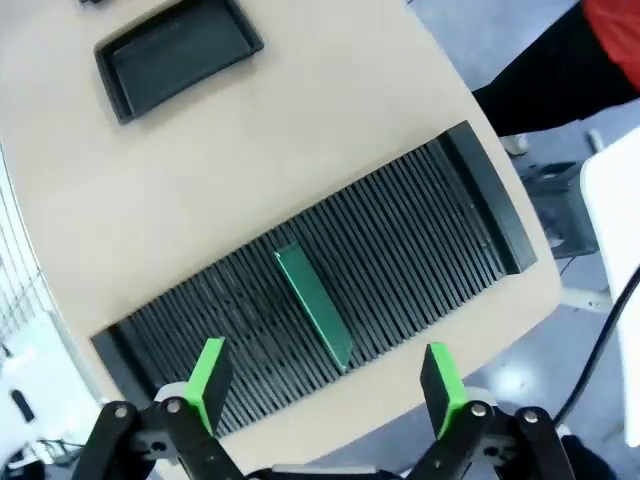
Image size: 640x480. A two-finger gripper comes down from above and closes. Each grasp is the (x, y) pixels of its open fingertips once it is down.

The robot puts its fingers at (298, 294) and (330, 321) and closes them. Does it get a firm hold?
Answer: No

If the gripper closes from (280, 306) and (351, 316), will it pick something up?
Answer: Yes

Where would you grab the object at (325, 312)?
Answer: [[295, 318], [333, 297]]

